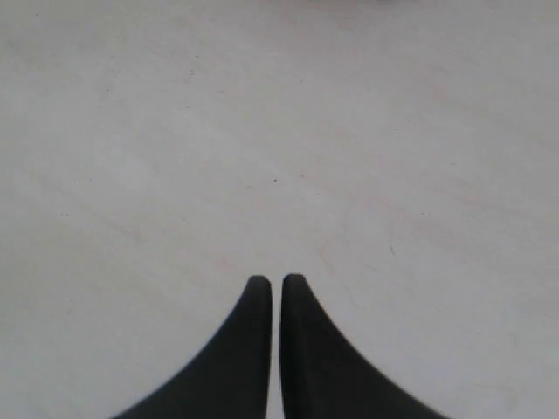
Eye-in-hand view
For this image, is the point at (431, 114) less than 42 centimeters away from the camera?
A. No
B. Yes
B
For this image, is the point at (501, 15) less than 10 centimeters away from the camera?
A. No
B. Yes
A
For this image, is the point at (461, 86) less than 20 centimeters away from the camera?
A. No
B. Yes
A
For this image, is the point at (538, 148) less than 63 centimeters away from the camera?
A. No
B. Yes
B
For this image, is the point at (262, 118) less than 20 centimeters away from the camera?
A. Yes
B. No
B
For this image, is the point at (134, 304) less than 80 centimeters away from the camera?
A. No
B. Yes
B
